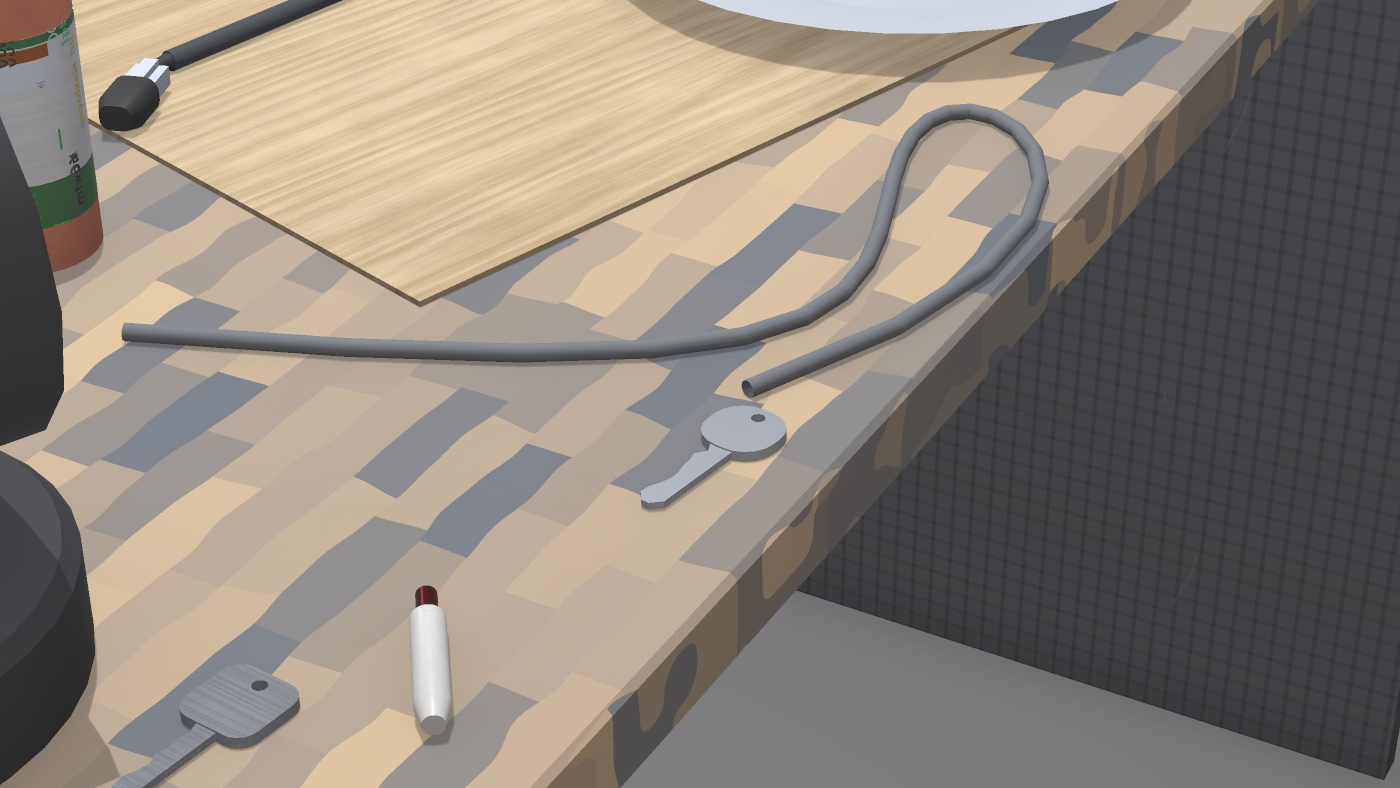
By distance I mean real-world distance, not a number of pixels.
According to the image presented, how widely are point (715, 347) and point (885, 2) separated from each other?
0.24 m

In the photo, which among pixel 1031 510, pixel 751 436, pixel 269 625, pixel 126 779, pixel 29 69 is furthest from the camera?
pixel 1031 510

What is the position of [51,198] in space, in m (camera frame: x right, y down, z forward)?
(-0.191, -0.058, 0.802)

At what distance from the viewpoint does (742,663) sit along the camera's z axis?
1.70 meters

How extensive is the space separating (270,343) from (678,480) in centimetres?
13.5

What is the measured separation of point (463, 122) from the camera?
2.931 ft

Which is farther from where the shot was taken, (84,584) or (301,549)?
(301,549)

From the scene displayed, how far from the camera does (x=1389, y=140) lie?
141.0cm

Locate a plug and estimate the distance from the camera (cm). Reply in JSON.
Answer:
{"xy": [134, 96], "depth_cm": 88.3}

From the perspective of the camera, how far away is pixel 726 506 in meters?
0.71

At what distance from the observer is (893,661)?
5.587 feet

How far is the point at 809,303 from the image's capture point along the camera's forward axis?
2.582 feet

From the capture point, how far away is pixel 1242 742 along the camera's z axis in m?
1.64

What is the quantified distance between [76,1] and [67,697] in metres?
0.42

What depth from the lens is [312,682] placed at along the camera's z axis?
0.65 meters

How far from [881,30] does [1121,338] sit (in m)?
0.67

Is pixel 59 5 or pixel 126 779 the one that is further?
pixel 59 5

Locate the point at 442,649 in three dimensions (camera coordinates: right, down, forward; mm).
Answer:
(-61, 60, 644)
